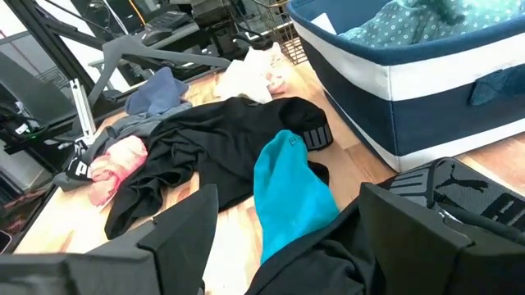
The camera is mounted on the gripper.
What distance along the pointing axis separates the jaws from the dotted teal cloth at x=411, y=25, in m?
0.178 m
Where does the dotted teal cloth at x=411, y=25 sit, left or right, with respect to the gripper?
right
